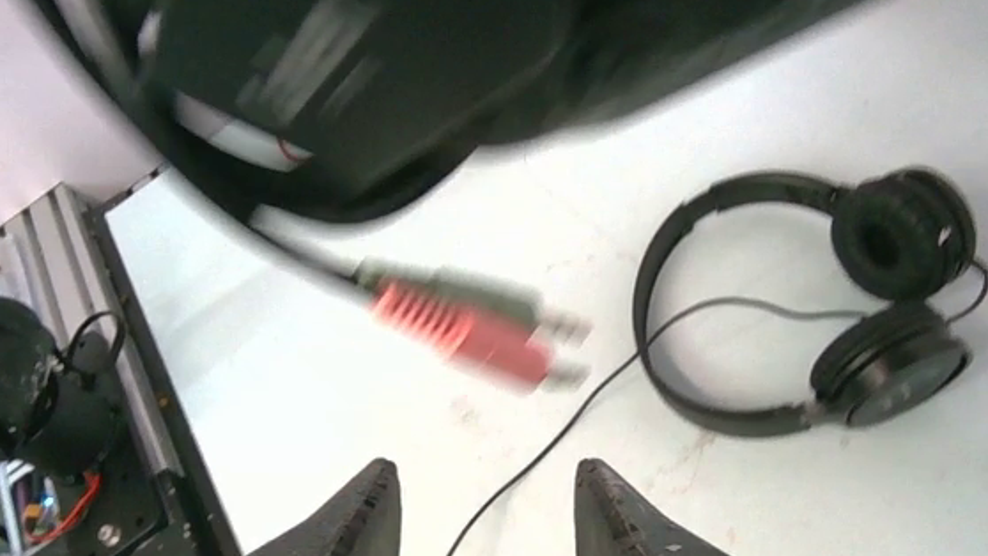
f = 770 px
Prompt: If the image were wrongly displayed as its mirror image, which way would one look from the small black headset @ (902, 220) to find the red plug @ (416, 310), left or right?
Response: right

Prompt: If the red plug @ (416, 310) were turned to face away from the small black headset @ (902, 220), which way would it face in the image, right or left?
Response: left

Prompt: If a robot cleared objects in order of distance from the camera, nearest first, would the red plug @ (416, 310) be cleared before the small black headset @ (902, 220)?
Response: yes

